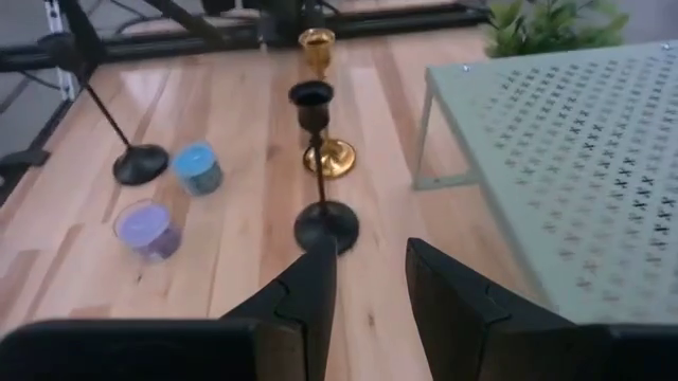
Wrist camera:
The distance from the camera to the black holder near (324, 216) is 14.0 inches.
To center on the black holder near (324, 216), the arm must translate left.
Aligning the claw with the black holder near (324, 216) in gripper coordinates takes 1.1 inches left and 3.6 inches down.
